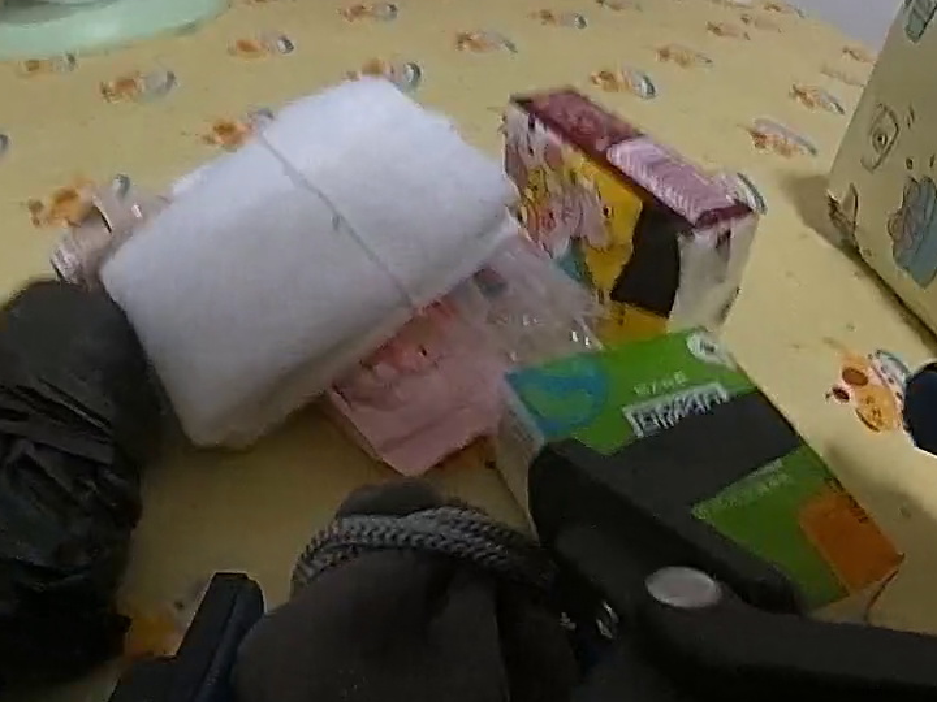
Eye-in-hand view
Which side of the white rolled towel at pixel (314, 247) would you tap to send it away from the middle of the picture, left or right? right
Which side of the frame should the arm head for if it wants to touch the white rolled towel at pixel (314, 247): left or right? left
